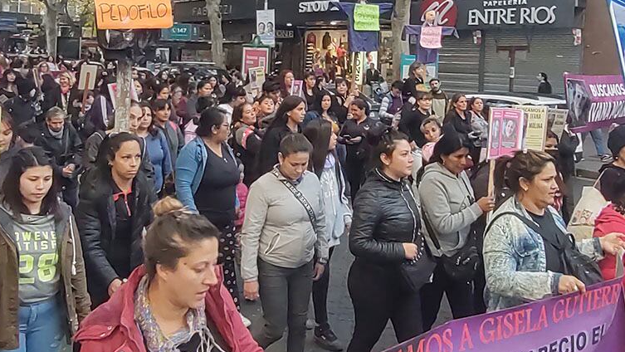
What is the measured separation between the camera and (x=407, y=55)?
19148 millimetres

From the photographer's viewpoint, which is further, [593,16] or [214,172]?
[593,16]

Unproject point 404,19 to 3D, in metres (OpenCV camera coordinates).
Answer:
(2.37, -4.06, 20.14)

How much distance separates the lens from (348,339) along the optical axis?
611cm

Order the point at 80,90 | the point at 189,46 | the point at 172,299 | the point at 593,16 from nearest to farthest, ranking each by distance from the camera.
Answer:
the point at 172,299
the point at 80,90
the point at 593,16
the point at 189,46

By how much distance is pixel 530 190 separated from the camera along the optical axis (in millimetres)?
3961

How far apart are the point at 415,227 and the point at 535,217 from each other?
877mm

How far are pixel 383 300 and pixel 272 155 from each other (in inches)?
96.1

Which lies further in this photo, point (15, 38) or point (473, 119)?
point (15, 38)

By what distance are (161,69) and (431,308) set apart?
65.7 ft

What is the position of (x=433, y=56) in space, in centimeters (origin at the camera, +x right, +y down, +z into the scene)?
(266, -265, 1722)

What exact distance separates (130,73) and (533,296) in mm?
4665

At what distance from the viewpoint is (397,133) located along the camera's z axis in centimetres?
469

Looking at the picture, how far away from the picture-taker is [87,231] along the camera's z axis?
425cm

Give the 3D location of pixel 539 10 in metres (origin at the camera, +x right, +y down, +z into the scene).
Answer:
(6.68, -4.90, 23.32)

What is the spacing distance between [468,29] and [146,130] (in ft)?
67.6

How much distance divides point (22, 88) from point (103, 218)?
12.6 m

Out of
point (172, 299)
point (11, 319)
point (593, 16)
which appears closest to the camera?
point (172, 299)

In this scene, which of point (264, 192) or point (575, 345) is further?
point (264, 192)

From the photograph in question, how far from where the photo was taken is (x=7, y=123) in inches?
228

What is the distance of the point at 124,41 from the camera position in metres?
7.41

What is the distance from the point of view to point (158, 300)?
2.28 m

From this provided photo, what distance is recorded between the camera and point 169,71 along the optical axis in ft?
66.3
